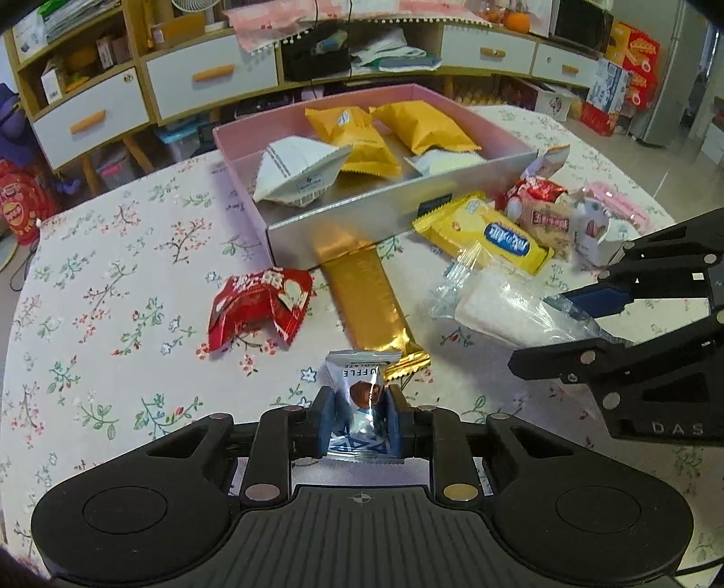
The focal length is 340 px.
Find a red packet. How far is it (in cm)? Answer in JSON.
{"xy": [275, 292], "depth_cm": 18.1}
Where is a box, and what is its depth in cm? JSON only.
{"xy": [546, 98], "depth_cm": 110.7}
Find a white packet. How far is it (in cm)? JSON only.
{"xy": [297, 168], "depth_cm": 22.7}
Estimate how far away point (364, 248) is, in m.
0.235
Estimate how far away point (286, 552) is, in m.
0.044
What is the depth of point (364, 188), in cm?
28.2
